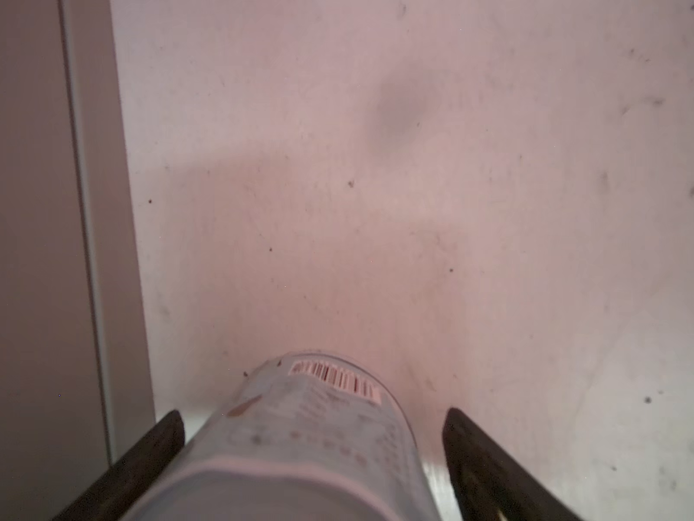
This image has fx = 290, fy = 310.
Tell me the distance between the spot at pixel (x=314, y=318) and the spot at pixel (x=266, y=269). In mm, please.

25

I want to know how far the spot at pixel (x=628, y=195) is from the camera. In mm, please.

108

What is the depth value of the spot at pixel (x=544, y=268) (mm)?

108

Tell me the distance from the camera to the spot at pixel (x=314, y=318). In mm, please.

109

Depth reading at the spot at pixel (x=82, y=371) (mm)?

84

Check whether the distance from the camera to the spot at pixel (x=266, y=269) exceeds 300 mm. True or false?

False

What depth does the camera see the spot at pixel (x=229, y=44) at (mm)?

109

how far away is the spot at pixel (x=276, y=366) from the camera in this shot
In mm, please.

105

